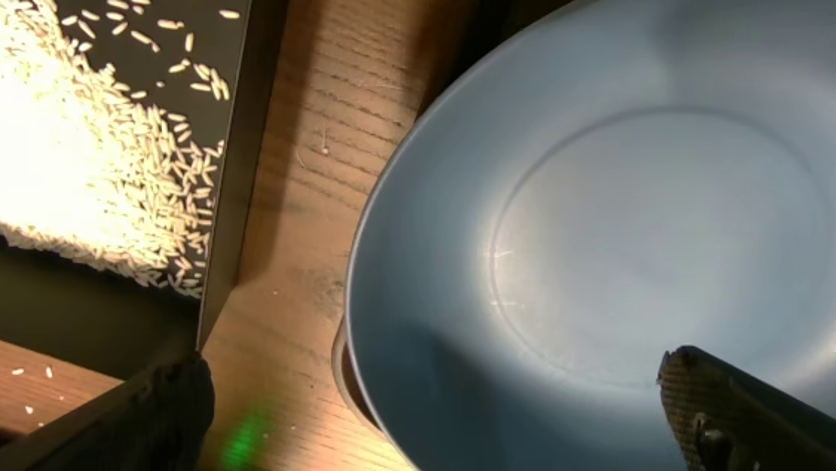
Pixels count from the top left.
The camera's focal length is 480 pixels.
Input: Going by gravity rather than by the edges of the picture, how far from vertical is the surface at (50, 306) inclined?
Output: 0 degrees.
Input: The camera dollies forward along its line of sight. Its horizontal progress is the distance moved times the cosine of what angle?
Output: 60 degrees.
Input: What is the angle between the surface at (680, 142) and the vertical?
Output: 90 degrees.
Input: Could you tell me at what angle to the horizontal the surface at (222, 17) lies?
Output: 1 degree.
